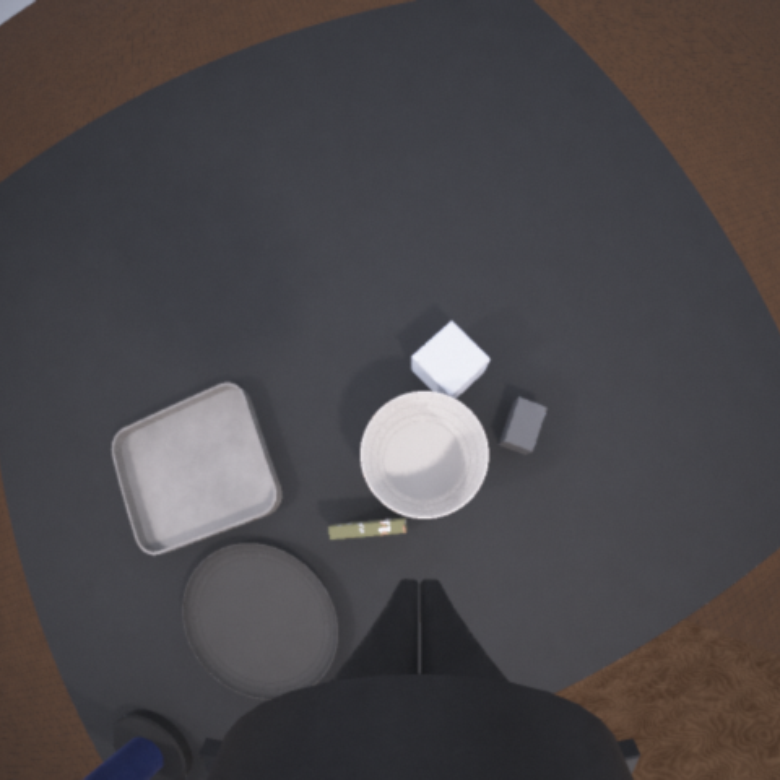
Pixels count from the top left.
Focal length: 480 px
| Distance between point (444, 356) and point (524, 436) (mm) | 94 mm |
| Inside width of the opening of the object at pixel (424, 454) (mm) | 92 mm |
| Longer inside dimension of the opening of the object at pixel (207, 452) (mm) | 149 mm |
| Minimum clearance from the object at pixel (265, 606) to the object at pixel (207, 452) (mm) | 14 mm |
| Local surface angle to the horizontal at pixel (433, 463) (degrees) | 0° |
